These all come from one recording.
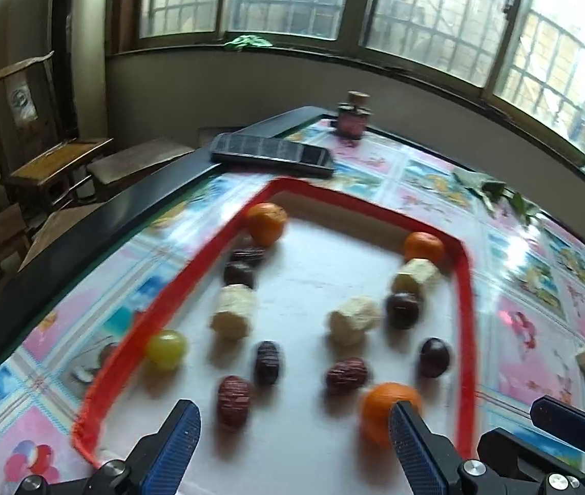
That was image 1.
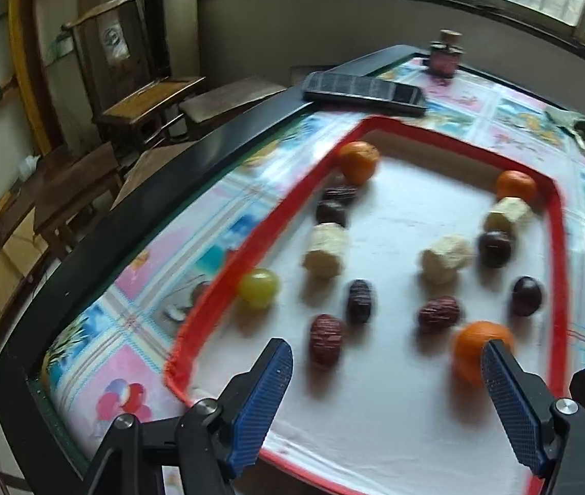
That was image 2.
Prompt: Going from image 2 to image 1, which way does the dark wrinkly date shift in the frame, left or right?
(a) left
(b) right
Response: a

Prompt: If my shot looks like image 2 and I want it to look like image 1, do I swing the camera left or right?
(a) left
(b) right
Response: b

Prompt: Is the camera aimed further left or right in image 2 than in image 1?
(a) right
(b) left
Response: b

